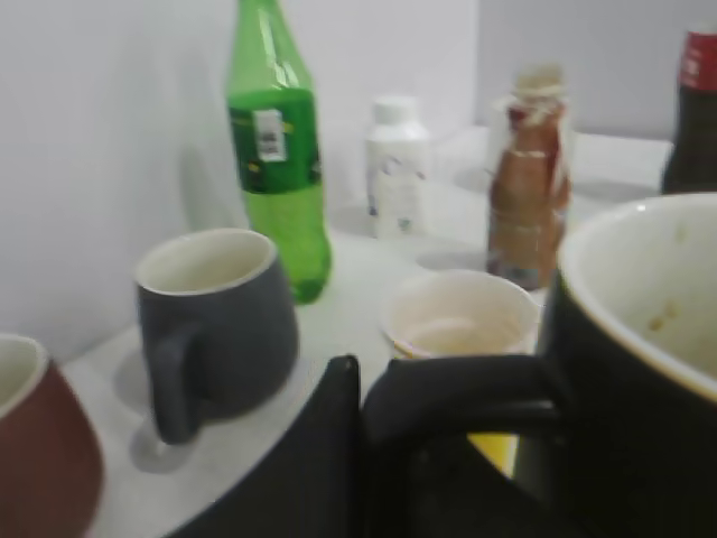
Q1. Which is closer: pixel column 221, row 444, pixel column 462, row 386?
A1. pixel column 462, row 386

Q2. What distance separates pixel column 185, row 34 from the camera? (in cm)
A2. approximately 39.8 cm

Q3. Could you estimate how far pixel column 407, row 368 is from the camera? (in cm)
A3. approximately 8.3 cm

